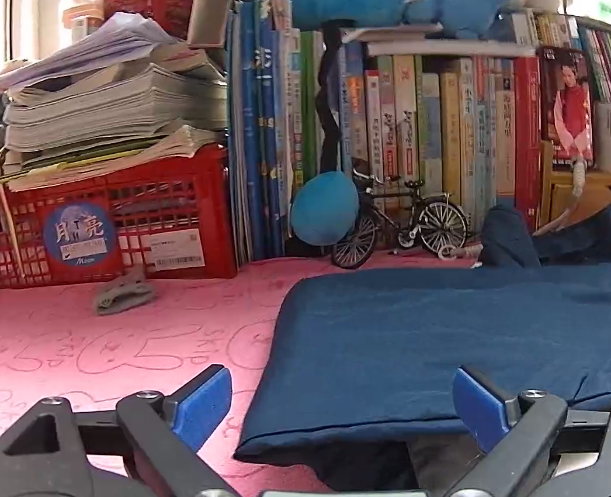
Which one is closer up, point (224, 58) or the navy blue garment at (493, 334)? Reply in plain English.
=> It looks like the navy blue garment at (493, 334) is nearer.
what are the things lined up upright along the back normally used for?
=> reading
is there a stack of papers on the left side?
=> yes, there is
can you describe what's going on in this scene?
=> a gripper with blue pads is reaching over a pink surface with cartoon outlines on it, with a dark blue piece of fabric lying on top. behind it there's a row of books, a small black model bike and a blue round object. on the left, a red plastic crate is piled with papers.
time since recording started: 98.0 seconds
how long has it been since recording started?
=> it's been 98.0 seconds since recording started.
